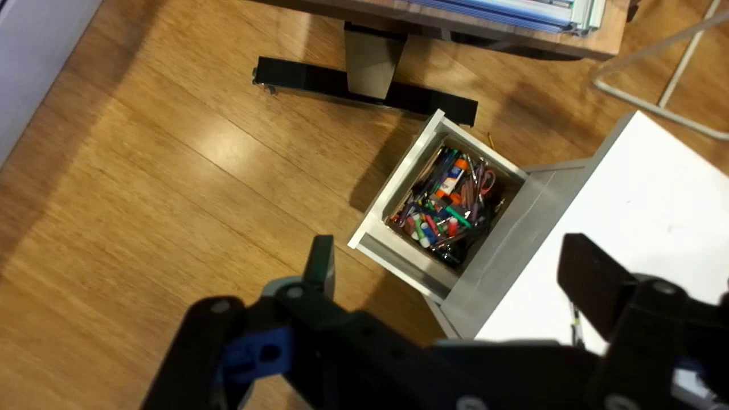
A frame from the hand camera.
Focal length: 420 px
(1) The surface at (658,177) and the surface at (187,230): how much farther off is the second one? Reply in plain English.
Solution: Roughly 0.70 m farther from the camera.
(2) what is distance between the surface at (658,177) and the surface at (187,230)
Reply in plain English.
Solution: Straight line: 1.20 m.
(3) Distance from camera to the surface at (104,347): does it exceed 2.6 m? Answer yes or no.
Solution: No.
(4) Measure the straight-line distance from the surface at (226,58) to the surface at (197,327). Reply in plain English.
Solution: Straight line: 1.33 m.
